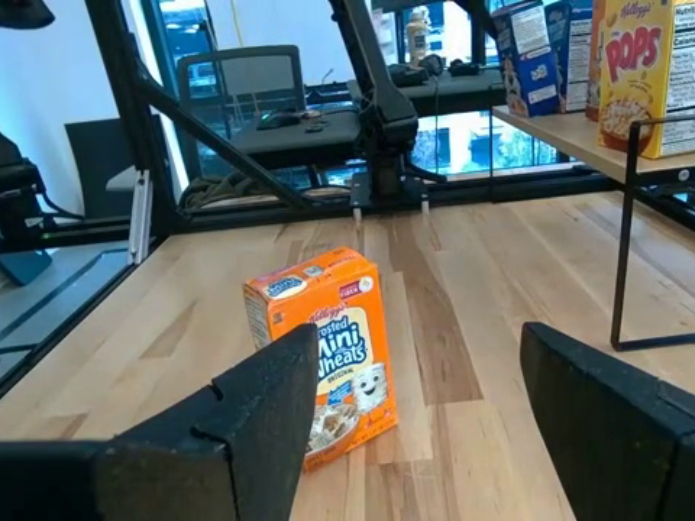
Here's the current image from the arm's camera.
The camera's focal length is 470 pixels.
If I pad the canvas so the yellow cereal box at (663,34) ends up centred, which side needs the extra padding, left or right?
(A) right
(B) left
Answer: (A)
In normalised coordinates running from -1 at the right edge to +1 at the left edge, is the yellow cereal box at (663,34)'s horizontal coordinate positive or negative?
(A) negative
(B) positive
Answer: (A)
